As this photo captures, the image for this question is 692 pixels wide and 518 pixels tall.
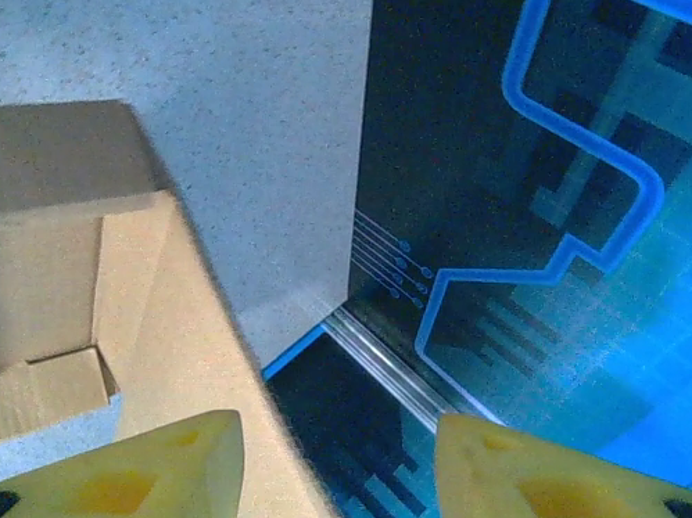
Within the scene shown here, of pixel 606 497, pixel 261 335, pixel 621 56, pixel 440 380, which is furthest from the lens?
pixel 440 380

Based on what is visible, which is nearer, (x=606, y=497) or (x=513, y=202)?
(x=606, y=497)

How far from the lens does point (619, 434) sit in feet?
1.953

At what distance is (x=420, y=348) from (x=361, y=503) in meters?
0.239

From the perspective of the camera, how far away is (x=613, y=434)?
23.74 inches

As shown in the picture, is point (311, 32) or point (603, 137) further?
point (311, 32)

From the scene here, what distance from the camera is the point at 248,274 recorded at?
61.9 centimetres

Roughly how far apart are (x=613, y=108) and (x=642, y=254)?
0.418 feet

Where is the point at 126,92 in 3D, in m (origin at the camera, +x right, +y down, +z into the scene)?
(-0.147, -0.112, 0.354)

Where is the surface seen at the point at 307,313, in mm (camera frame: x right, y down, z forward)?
(-59, 82, 816)

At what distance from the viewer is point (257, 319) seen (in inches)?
27.76

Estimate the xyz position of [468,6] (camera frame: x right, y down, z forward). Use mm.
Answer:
(96, -199, 418)

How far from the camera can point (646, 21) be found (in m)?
0.336

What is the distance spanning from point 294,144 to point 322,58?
8.9 centimetres

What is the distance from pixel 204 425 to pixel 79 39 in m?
0.306

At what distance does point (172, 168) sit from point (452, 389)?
0.559 metres

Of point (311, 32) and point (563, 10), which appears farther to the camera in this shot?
point (311, 32)

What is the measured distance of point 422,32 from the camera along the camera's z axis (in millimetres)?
464

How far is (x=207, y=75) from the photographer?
15.59 inches

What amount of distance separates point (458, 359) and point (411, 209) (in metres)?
0.243

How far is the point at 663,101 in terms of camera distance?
35.8cm

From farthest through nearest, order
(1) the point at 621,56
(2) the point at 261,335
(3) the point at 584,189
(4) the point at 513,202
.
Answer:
1. (2) the point at 261,335
2. (4) the point at 513,202
3. (3) the point at 584,189
4. (1) the point at 621,56

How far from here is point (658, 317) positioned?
1.536 feet
